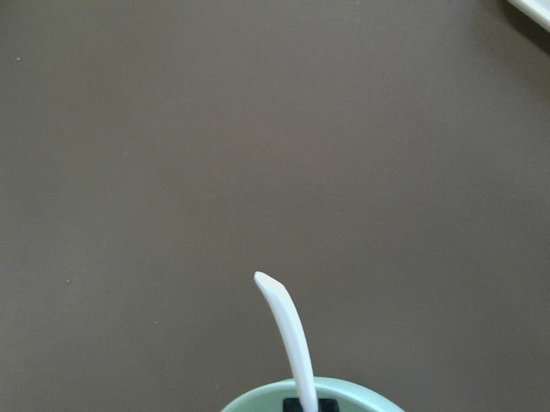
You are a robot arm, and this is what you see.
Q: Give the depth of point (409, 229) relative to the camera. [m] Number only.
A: 0.216
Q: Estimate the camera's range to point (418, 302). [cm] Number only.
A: 21.2
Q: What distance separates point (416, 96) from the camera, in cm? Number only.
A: 21.9
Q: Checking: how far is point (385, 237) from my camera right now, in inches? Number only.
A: 8.7
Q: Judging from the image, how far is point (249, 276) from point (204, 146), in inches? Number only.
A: 3.8
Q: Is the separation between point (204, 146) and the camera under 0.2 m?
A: No.
